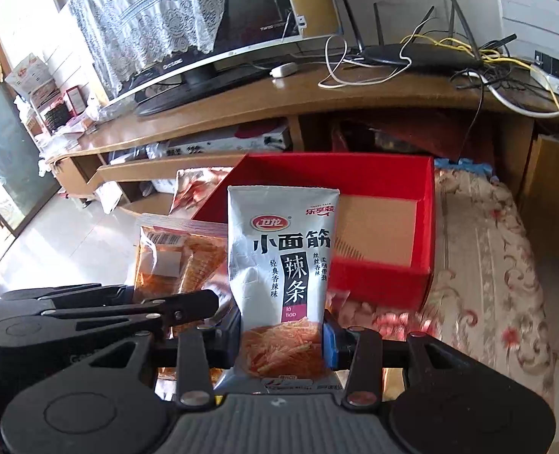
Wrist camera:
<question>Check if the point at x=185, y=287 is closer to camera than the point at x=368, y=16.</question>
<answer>yes</answer>
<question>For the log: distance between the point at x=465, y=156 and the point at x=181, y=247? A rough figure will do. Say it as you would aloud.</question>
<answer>four hundred ninety-seven millimetres</answer>
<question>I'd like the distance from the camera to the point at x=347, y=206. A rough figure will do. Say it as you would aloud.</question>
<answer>three hundred eighty-seven millimetres</answer>
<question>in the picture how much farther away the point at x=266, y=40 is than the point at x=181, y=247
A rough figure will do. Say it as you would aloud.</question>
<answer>three hundred forty-four millimetres</answer>
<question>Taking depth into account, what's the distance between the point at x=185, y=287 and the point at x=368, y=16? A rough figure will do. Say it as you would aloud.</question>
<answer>seven hundred forty-seven millimetres</answer>
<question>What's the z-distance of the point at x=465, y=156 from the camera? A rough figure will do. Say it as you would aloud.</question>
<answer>four hundred twenty-nine millimetres</answer>
